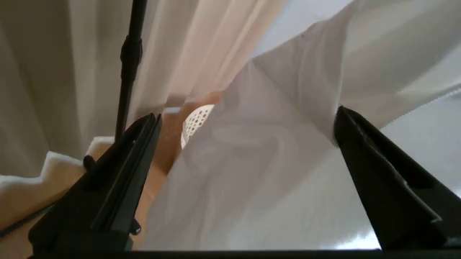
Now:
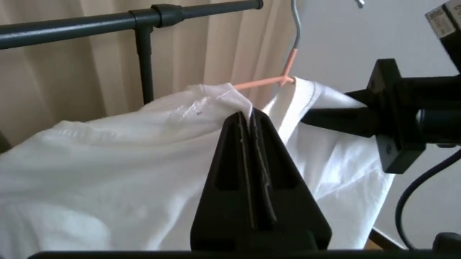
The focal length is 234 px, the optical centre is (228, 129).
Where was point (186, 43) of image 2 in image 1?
out of view
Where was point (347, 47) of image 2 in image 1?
out of view
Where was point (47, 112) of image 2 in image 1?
out of view
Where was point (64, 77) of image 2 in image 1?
out of view
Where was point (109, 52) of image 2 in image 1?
out of view
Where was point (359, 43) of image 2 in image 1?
out of view
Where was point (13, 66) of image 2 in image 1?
out of view
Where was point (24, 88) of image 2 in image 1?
out of view
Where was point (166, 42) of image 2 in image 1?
out of view
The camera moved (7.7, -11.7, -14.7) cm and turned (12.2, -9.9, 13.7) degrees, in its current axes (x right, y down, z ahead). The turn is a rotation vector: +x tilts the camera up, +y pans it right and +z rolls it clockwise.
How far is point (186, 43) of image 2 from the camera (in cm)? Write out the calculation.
Same point in image 1: out of view, so can't triangulate
Depth by eye ≈ 68.4 cm
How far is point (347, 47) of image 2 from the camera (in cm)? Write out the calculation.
Same point in image 1: out of view, so can't triangulate
Depth by eye ≈ 107.0 cm
